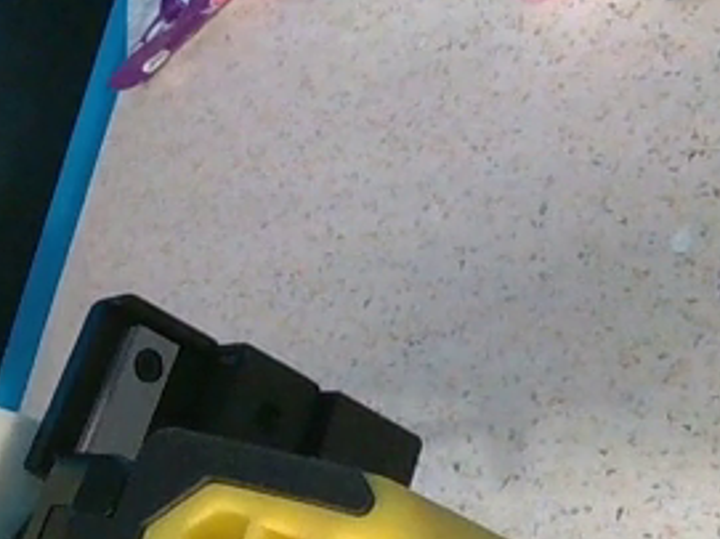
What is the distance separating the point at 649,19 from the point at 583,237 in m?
0.089

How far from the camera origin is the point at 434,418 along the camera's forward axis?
0.414m

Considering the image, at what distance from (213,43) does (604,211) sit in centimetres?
33.9

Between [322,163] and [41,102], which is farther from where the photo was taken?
[41,102]

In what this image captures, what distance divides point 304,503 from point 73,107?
705mm

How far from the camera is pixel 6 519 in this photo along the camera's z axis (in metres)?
0.170

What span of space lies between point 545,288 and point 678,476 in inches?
3.65

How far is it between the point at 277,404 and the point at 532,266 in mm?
234

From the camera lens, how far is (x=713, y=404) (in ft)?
1.093

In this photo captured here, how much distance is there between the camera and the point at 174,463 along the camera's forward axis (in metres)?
0.147

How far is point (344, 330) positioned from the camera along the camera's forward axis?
1.548 ft

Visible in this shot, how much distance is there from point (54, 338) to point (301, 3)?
0.272m

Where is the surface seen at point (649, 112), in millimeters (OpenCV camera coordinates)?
(106, -57, 392)

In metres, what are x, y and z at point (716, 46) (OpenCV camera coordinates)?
(0.126, -0.079, 0.381)

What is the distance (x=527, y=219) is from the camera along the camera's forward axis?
0.416m

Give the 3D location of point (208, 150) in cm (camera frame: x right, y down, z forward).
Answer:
(-9.0, -7.0, 61.2)

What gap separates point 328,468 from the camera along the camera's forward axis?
13.5 cm

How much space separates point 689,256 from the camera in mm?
358

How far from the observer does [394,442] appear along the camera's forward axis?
7.82 inches
